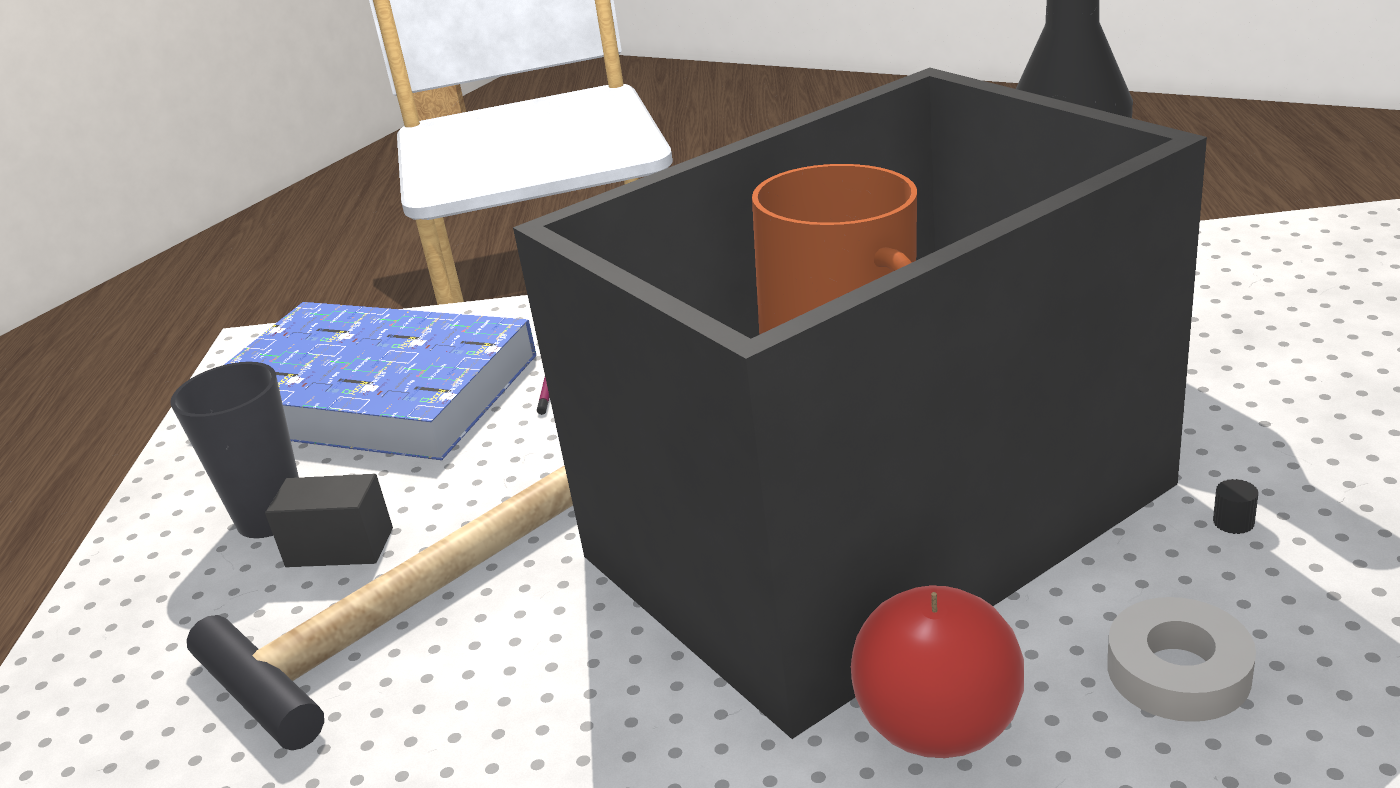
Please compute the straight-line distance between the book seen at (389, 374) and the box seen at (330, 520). 181 mm
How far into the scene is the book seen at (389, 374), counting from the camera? 949 mm
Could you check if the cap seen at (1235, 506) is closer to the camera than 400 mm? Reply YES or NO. NO
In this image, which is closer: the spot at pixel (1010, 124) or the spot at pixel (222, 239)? The spot at pixel (1010, 124)
